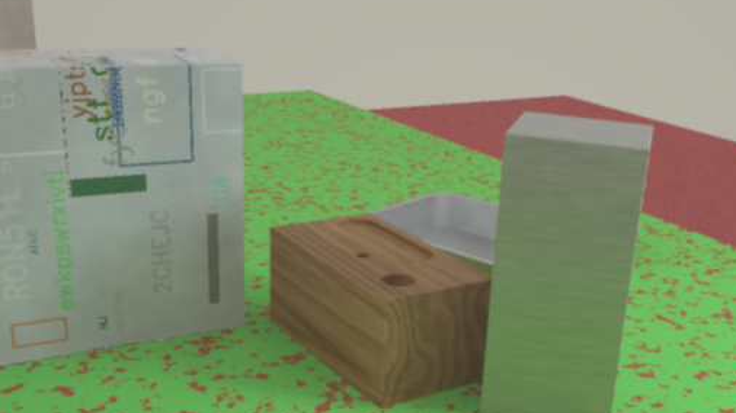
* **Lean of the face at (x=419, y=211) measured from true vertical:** 0 deg
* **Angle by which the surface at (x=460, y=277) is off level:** 1 deg
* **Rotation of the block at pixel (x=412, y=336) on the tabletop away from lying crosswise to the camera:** 59 deg
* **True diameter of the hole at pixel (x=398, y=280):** 19 mm
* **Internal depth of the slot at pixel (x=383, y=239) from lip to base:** 3 mm
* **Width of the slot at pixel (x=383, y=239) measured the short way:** 27 mm
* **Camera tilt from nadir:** 73 deg
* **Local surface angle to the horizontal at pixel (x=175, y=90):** 90 deg
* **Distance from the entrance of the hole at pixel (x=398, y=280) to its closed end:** 6 mm
